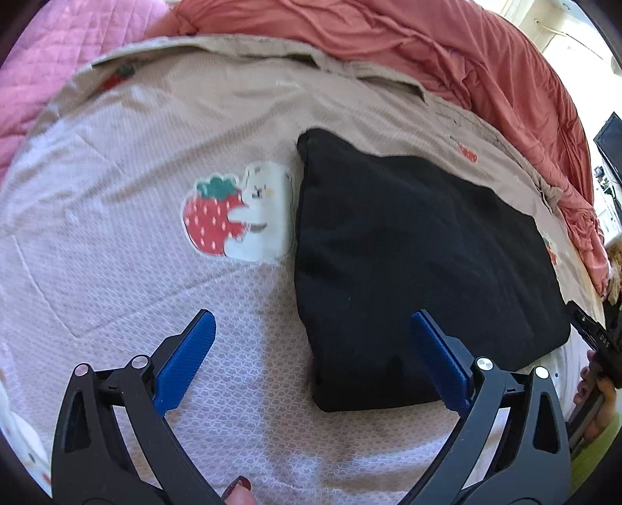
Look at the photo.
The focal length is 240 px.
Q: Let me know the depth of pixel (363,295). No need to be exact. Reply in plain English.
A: Approximately 13 cm.
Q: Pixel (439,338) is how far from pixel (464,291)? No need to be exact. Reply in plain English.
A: Roughly 9 cm in a straight line.
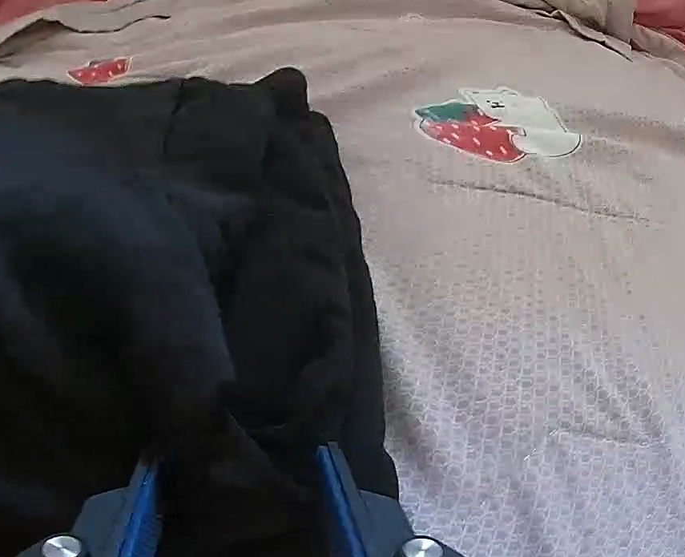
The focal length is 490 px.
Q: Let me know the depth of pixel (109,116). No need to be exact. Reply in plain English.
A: Approximately 20 cm.
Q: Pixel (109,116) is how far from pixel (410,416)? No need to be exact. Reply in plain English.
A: Roughly 18 cm in a straight line.
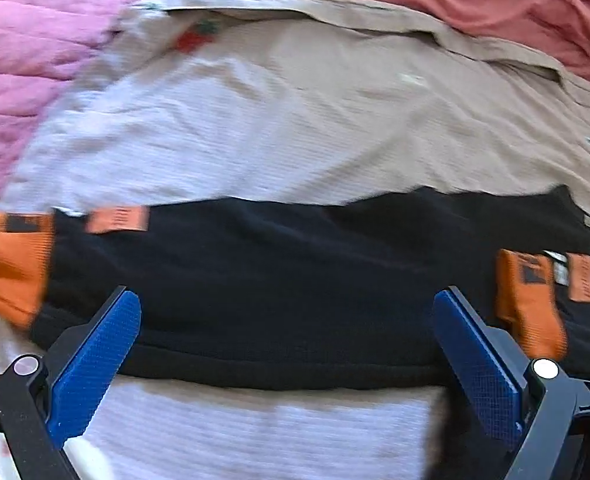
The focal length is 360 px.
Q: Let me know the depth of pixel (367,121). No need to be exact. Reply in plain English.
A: Approximately 33 cm.
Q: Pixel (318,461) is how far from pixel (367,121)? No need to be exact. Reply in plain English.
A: Roughly 29 cm in a straight line.
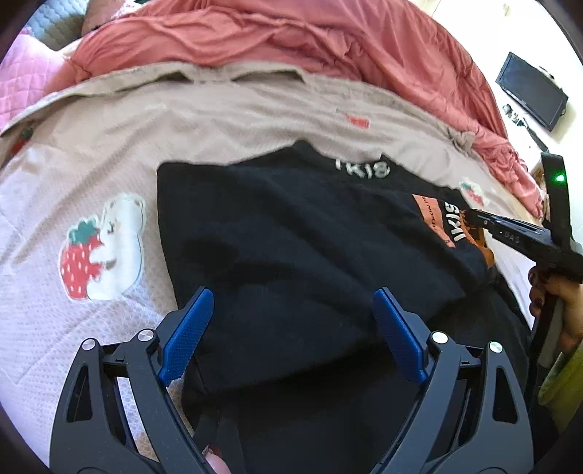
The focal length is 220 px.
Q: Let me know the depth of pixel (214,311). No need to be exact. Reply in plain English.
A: Approximately 11 cm.
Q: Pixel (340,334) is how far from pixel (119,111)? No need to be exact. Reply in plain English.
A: Roughly 37 cm in a straight line.
